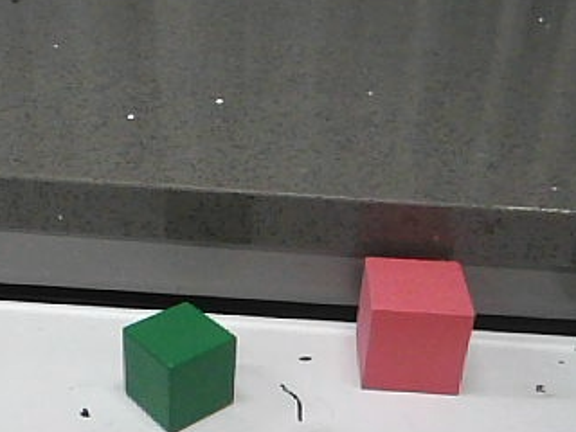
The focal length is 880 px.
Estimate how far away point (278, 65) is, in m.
0.76
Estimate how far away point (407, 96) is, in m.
0.70
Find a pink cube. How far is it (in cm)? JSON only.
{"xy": [414, 312], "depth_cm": 50.8}
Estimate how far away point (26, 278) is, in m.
0.61
